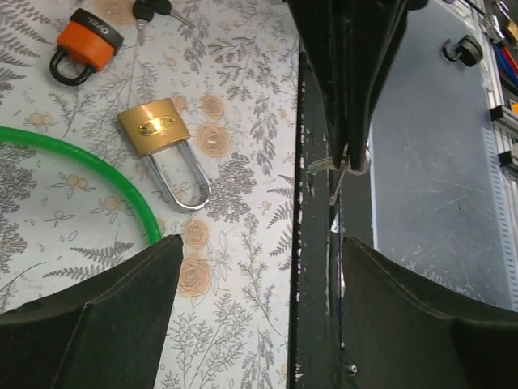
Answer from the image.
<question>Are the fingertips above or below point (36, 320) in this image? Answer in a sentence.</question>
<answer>In the image, the fingertips are above point (36, 320).</answer>
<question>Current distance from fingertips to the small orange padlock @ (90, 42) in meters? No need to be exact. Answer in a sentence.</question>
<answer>The straight-line distance between the gripper tips and the small orange padlock @ (90, 42) is 0.28 m.</answer>
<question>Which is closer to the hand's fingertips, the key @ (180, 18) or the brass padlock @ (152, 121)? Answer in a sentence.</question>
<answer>If you compare the key @ (180, 18) and the brass padlock @ (152, 121), the one nearest the gripper jaws is the brass padlock.</answer>
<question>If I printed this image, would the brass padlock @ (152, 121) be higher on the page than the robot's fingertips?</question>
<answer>Yes.</answer>
